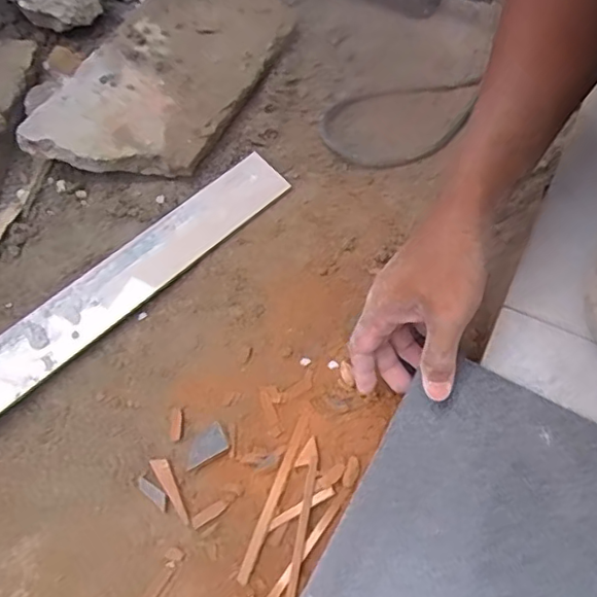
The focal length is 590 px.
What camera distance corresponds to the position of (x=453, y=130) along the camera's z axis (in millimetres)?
596

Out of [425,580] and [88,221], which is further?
[88,221]

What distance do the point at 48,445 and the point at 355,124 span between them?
417mm

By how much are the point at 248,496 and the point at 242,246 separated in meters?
0.221

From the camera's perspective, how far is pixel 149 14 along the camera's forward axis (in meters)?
0.622

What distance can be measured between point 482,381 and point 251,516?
20.1 centimetres

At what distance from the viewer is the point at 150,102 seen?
57.9 centimetres

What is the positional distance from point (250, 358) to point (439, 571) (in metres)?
0.221

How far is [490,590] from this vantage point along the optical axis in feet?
1.207

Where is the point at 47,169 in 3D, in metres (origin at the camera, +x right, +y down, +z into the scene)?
(-0.246, -0.128, 0.596)

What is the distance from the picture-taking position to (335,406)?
481 millimetres

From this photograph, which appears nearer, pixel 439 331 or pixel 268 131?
pixel 439 331

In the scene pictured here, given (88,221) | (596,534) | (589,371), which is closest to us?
(596,534)

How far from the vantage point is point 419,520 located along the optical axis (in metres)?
0.389

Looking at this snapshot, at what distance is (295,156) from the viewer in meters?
0.607

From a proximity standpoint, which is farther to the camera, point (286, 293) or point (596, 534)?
point (286, 293)

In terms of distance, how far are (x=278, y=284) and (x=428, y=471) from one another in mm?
216

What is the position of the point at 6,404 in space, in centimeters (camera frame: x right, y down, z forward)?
(-23.2, 8.3, 49.9)

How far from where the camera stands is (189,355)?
51.9 centimetres

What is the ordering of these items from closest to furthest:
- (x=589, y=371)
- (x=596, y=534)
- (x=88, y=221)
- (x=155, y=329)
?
(x=596, y=534) < (x=589, y=371) < (x=155, y=329) < (x=88, y=221)

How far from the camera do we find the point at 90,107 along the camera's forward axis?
570 millimetres

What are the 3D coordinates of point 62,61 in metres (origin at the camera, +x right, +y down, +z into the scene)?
(-0.266, -0.269, 0.675)

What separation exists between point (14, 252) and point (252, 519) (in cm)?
33.5
